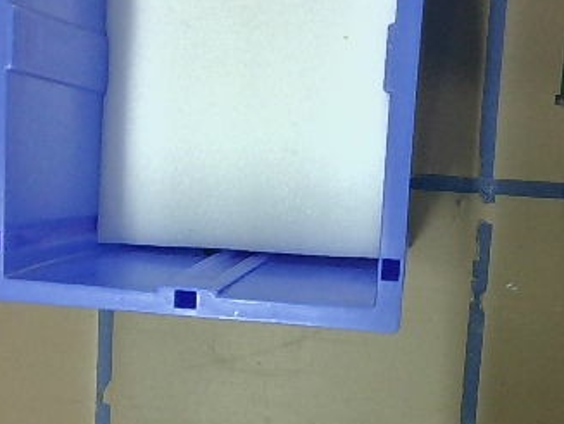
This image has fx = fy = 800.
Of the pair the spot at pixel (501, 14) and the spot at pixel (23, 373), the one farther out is the spot at pixel (23, 373).
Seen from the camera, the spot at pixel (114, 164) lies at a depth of 491 millimetres.
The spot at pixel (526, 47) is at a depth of 477 millimetres.
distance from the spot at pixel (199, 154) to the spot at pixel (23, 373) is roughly 202 millimetres
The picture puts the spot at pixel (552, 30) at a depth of 473 millimetres.
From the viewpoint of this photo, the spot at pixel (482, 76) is 483 millimetres away.
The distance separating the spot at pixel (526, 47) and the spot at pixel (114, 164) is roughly 258 millimetres.
